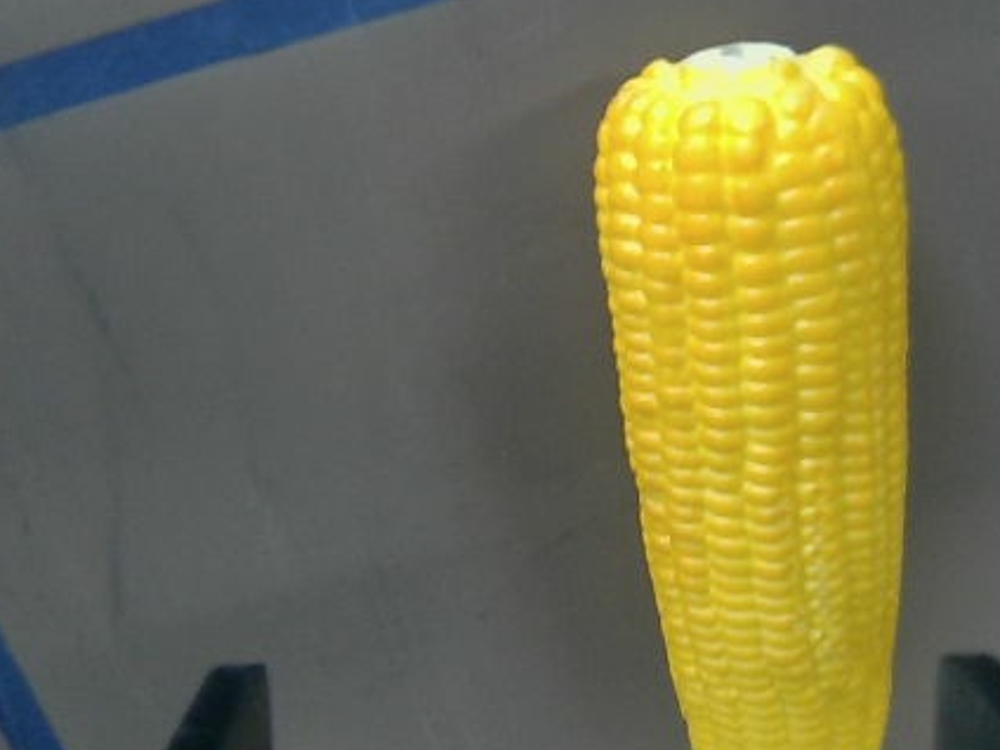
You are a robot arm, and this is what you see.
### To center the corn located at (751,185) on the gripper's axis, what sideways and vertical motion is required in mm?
Right: 24 millimeters, up: 73 millimeters

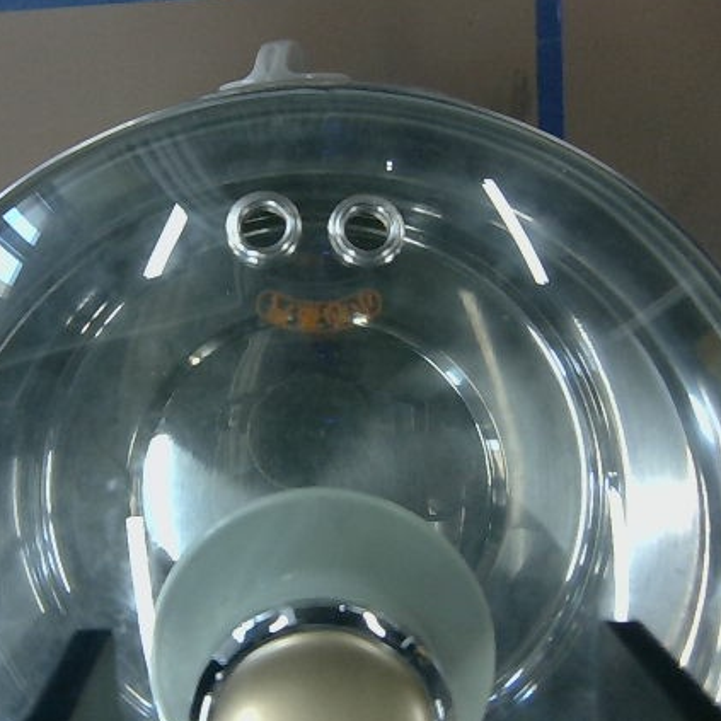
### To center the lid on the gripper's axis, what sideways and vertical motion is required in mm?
Left: 79 millimeters, up: 19 millimeters

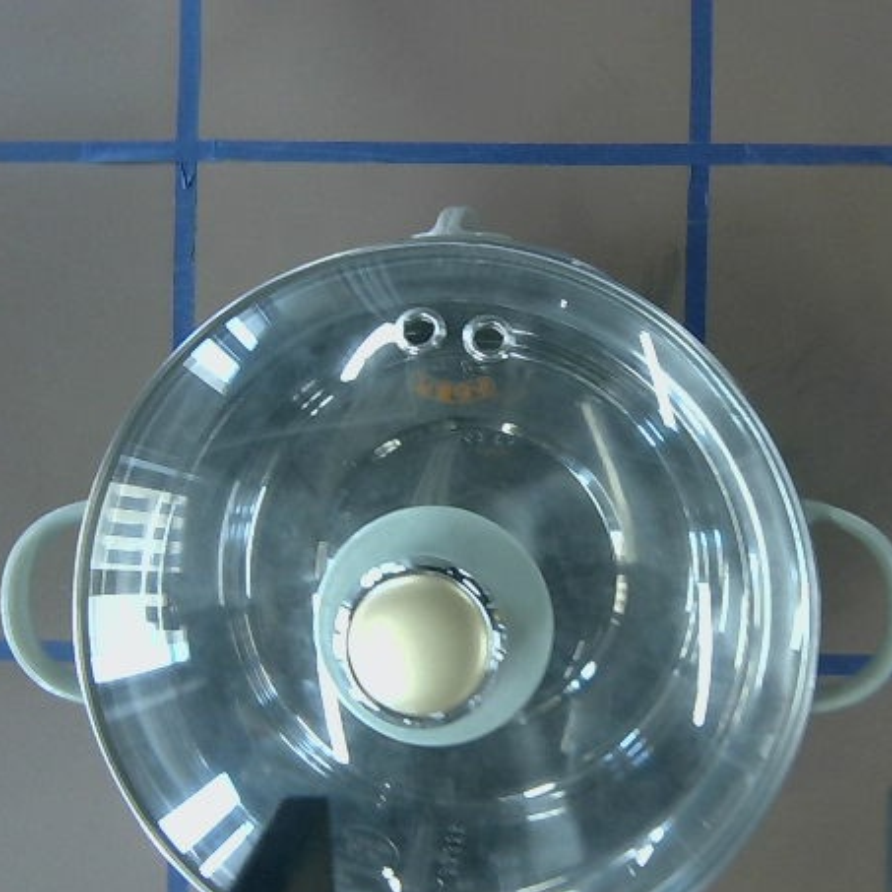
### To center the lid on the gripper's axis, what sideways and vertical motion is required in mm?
Left: 37 millimeters, up: 28 millimeters

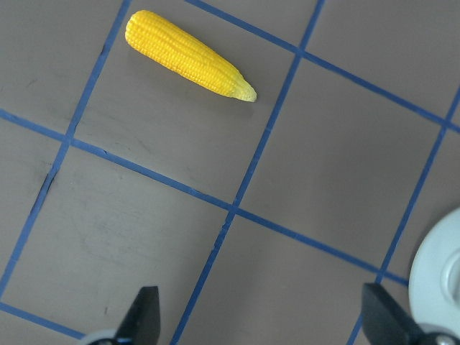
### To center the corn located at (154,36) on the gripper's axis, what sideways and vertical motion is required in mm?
Left: 107 millimeters, up: 197 millimeters

